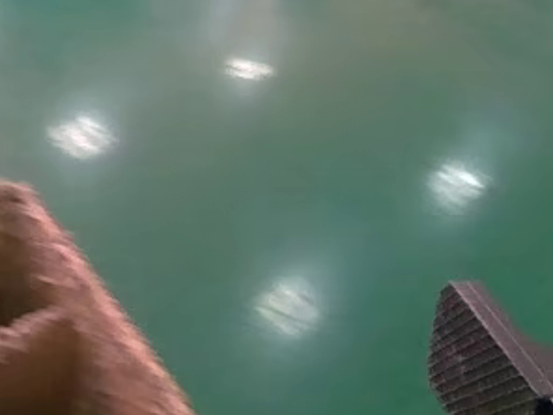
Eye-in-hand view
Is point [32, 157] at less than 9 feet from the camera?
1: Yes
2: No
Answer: 1
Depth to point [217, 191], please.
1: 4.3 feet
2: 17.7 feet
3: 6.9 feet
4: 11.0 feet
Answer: 3
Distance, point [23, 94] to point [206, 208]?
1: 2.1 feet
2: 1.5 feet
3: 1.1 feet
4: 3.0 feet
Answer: 1
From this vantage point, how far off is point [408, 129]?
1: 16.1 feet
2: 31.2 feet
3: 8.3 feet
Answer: 3
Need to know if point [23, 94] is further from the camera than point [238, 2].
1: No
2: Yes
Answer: 1
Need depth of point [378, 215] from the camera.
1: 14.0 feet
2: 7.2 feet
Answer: 2
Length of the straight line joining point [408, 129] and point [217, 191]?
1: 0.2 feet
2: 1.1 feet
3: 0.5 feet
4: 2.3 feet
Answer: 4
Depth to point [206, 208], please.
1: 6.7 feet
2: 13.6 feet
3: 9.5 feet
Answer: 1
